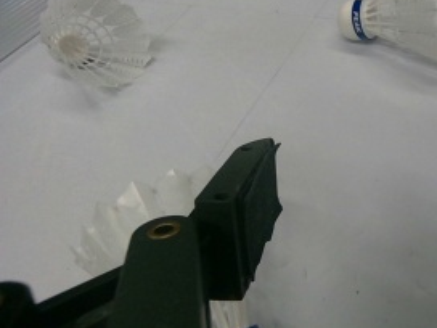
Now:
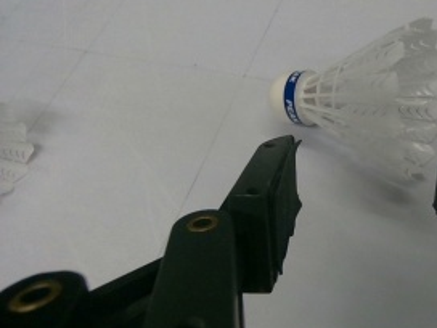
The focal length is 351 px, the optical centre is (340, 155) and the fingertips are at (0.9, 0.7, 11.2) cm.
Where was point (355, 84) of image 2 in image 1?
[405, 0]
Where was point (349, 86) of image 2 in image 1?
[400, 2]
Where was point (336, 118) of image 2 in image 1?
[392, 29]
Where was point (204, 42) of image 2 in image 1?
out of view
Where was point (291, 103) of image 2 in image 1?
[357, 18]
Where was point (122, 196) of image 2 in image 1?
[217, 86]
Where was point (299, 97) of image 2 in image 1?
[363, 12]
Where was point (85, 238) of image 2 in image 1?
[187, 110]
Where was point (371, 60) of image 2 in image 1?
out of view
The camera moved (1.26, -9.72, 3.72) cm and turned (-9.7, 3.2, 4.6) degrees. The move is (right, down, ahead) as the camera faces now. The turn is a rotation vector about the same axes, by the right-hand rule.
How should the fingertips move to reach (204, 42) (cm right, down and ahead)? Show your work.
In image 1: out of view, so can't triangulate
Depth by eye ≈ 21.6 cm
Right of the camera = (x - centre x) * depth / focal length = (204 - 340) * 21.6 / 351 = -8.4 cm
Down from the camera = (y - centre y) * depth / focal length = (42 - 155) * 21.6 / 351 = -7.0 cm
Offset = (right, down, depth) - fingertips = (-8.4, -7.0, 21.6) - (0.9, 0.7, 11.2) = (-9.3, -7.7, 10.4) cm
Would closing now pinch that exact spot? no
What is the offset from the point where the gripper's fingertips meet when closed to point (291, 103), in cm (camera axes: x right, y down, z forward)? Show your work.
In image 1: (357, 18)
Lens distortion: small
Corrected for the turn = (357, 18) rotated by (9.7, -3.2, -4.6) degrees = (323, -56)
Disparity in y = -56 - 103 = -159 px
Pixels from centre = -56 - 155 = -211 px
Depth = (focal length * move down - pixels from centre * move ahead) / disparity = (351 * (-9.72) - (-211) * 3.72) / (-159) = (-3411.72 - (-784.92)) / (-159) = -2626.8 / (-159) = 16.5 cm
Right of the camera = (x - centre x) * depth / focal length = (291 - 340) * 16.5 / 351 = -2.3 cm
Down from the camera = (y - centre y) * depth / focal length = (103 - 155) * 16.5 / 351 = -2.4 cm
Offset = (right, down, depth) - fingertips = (-2.3, -2.4, 16.5) - (0.9, 0.7, 11.2) = (-3.2, -3.1, 5.3) cm
Would closing now pinch that exact spot? no
